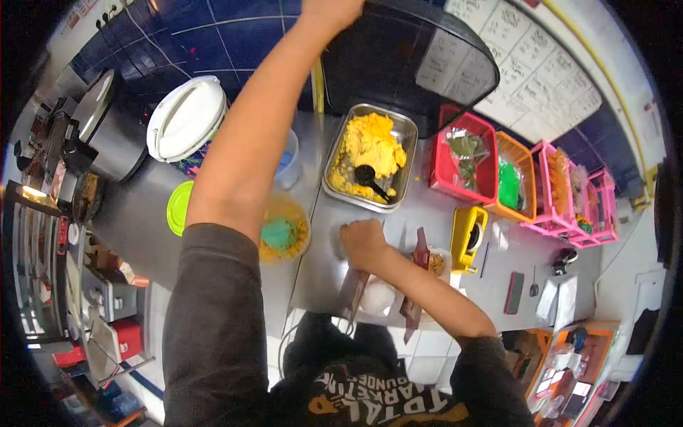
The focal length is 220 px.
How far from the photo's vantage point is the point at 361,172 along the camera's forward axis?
0.581 meters

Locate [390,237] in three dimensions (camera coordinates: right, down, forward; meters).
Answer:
(0.153, 0.071, 0.606)

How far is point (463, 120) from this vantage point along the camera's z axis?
610 millimetres

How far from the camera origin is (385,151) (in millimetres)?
584

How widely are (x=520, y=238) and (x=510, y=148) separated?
0.330 metres

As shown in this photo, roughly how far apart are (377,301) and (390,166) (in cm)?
36.2

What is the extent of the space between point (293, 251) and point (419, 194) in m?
0.402

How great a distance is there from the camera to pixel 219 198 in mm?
168

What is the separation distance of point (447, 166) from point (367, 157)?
273mm

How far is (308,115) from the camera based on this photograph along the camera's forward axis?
0.743 metres

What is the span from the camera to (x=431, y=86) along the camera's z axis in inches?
19.83

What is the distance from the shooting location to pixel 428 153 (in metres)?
0.642

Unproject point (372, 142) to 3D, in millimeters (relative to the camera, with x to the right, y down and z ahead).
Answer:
(99, -193, 576)

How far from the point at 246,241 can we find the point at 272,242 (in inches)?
14.24

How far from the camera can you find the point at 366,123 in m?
0.595

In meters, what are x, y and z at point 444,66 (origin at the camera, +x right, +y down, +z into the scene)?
(0.299, -0.402, 0.449)

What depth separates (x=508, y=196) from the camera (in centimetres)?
57.8
